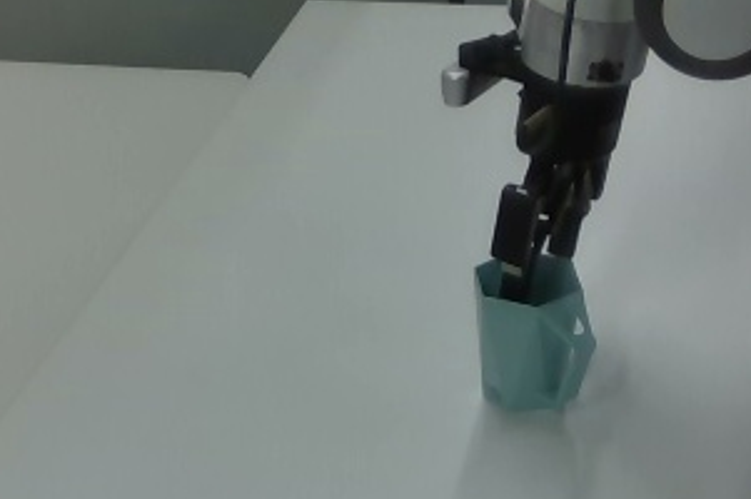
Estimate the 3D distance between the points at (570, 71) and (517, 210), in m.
0.105
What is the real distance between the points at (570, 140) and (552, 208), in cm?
5.7
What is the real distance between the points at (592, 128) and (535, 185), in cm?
5.6
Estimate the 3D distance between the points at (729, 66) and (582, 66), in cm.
13.4
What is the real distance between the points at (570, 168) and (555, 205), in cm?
3.0
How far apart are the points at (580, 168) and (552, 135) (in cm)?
6.1
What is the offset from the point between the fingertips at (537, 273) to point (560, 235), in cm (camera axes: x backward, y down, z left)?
-1.7, -3.1, -2.1
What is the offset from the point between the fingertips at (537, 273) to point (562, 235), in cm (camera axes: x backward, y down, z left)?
-1.5, -3.1, -2.3
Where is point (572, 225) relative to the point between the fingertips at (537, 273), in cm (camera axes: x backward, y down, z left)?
-0.6, -3.8, -2.9
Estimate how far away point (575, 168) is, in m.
1.127
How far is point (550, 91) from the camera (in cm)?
107.3
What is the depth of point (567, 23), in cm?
102.8
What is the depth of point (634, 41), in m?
1.035
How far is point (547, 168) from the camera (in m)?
1.096
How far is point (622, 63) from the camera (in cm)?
104.1
